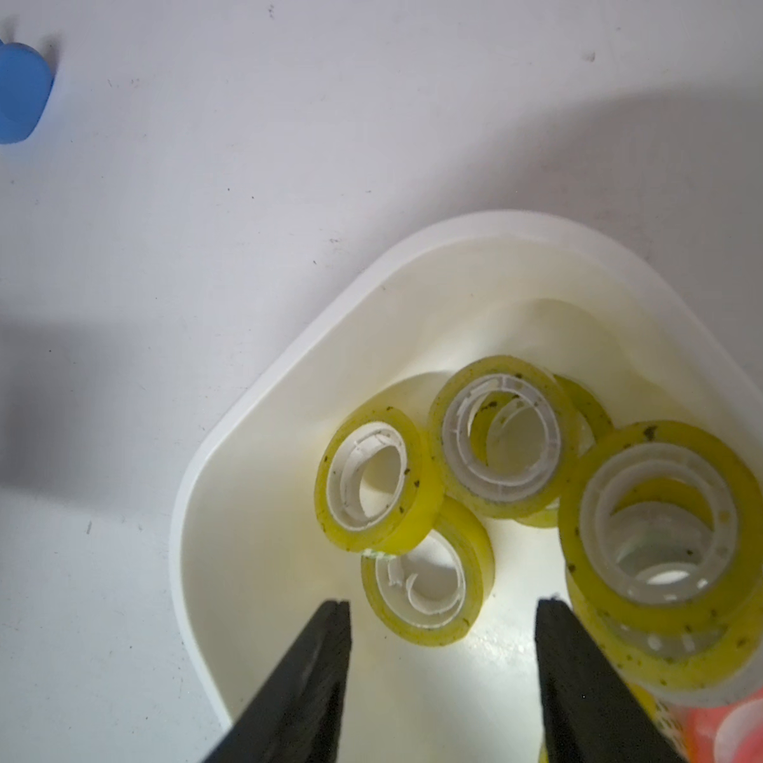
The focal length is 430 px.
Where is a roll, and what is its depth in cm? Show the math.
Pixel: (507, 496)
Edges: (438, 465), (573, 408)
Apparent size = sqrt((573 - 438)^2 + (465 - 408)^2) = 147 px
Physical size: about 4.4 cm
Distance from the camera = focal length * physical size / apparent size = 430 * 4.4 / 147 = 12.9 cm
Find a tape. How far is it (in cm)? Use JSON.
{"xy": [375, 430], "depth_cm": 16.5}
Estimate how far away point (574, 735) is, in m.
0.072
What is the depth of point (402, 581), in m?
0.169
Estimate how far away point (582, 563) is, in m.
0.109
